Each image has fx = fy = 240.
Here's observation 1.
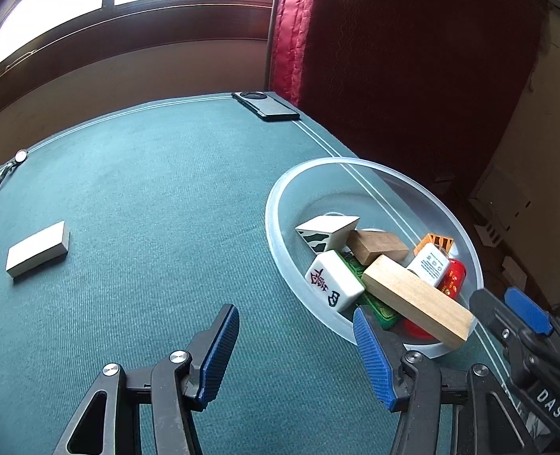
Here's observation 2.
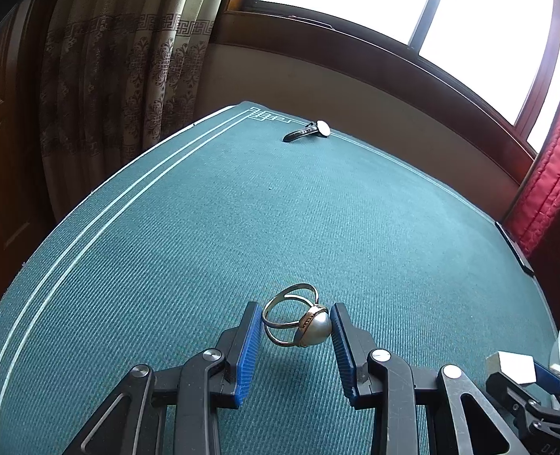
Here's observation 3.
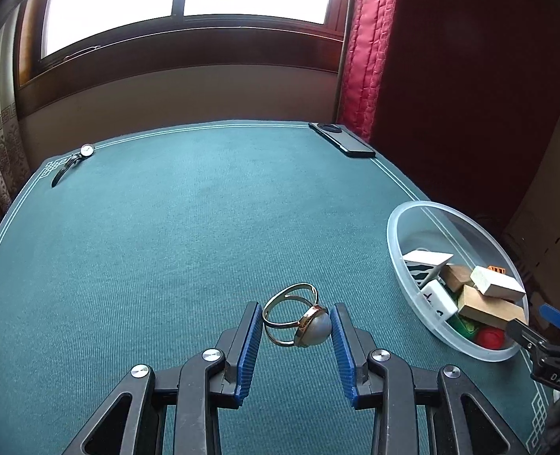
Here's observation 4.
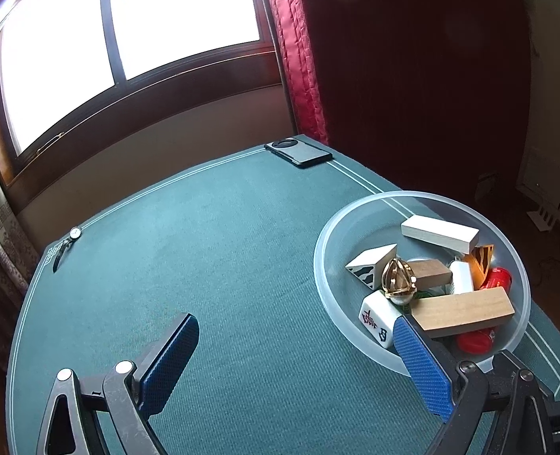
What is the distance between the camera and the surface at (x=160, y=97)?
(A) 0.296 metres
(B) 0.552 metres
(B)
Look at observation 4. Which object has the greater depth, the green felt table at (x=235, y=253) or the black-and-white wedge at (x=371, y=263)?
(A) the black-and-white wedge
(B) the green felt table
(B)
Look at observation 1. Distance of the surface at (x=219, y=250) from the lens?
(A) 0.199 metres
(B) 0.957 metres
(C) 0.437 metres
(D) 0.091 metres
(A)
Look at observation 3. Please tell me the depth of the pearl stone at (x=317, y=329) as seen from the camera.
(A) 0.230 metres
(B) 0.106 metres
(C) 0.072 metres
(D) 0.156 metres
(B)
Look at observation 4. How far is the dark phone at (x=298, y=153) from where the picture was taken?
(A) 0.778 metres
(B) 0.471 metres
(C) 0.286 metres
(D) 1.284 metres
(B)
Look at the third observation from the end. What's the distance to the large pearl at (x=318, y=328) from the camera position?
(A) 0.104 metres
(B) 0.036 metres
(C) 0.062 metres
(A)
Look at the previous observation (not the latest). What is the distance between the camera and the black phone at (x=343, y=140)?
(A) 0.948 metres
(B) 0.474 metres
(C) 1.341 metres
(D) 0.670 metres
(B)
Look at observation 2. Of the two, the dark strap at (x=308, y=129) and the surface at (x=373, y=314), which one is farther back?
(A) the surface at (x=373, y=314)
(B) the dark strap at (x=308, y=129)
(B)
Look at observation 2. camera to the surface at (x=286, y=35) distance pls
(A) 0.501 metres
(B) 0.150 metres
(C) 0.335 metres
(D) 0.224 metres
(A)
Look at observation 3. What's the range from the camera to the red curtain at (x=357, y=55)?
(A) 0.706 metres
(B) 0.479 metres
(B)
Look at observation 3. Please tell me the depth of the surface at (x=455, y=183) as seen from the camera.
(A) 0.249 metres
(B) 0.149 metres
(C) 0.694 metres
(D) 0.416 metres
(C)
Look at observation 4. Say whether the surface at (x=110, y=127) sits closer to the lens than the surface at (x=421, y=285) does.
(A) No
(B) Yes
(A)
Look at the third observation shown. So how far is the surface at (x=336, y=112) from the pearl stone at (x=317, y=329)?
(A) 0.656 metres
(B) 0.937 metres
(A)
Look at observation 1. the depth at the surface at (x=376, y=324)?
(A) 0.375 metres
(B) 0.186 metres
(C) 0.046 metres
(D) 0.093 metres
(D)
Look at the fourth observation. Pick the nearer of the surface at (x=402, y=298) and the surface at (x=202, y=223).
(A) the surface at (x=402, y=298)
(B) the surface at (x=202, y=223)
(A)
